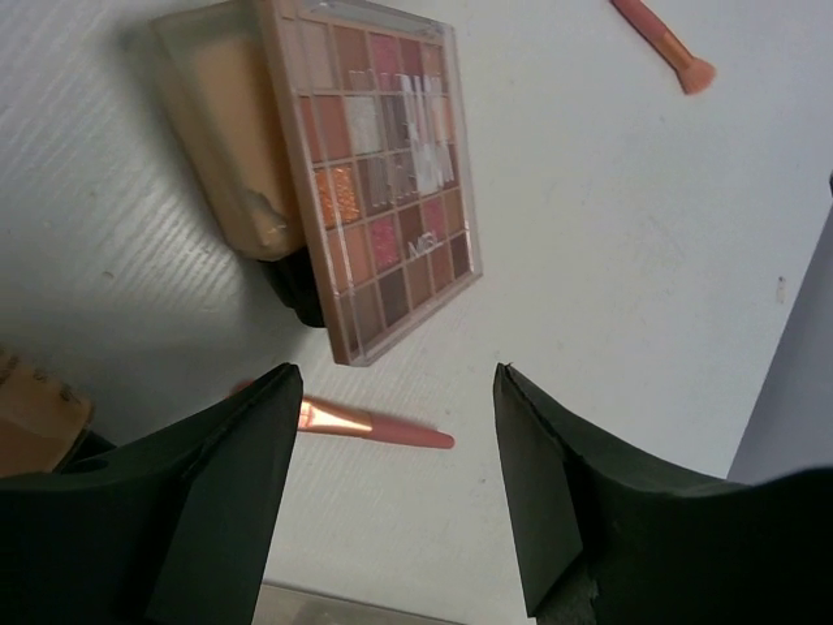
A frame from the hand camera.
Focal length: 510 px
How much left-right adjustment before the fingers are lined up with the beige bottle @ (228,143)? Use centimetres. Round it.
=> 5 centimetres to the left
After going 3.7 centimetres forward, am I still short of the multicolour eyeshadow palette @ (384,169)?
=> yep
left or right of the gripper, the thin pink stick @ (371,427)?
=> left
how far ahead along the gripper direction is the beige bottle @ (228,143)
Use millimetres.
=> 44 millimetres
